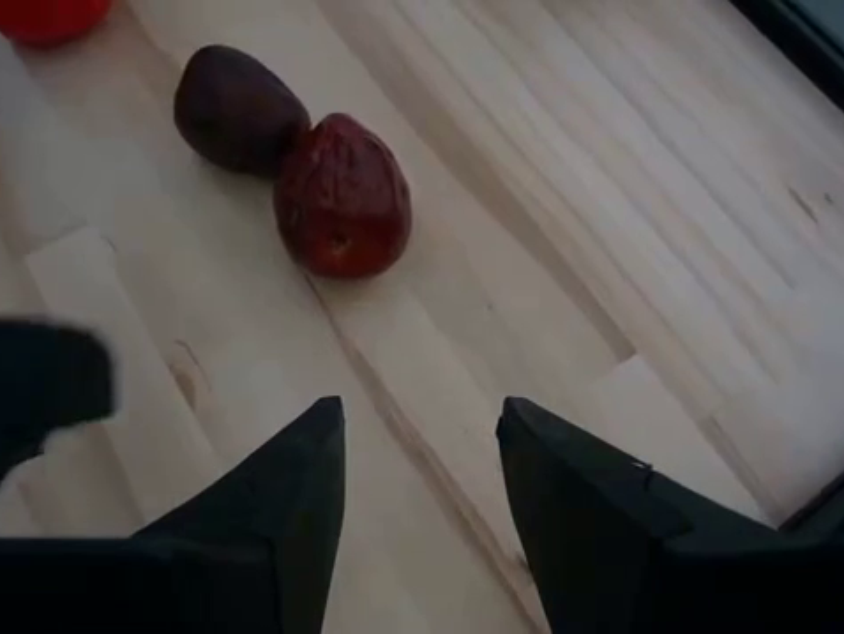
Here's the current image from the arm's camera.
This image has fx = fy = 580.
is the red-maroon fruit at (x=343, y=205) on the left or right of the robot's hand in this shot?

left

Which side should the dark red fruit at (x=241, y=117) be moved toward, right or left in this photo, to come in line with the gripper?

right

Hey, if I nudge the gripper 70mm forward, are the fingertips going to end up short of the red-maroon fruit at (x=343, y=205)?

yes

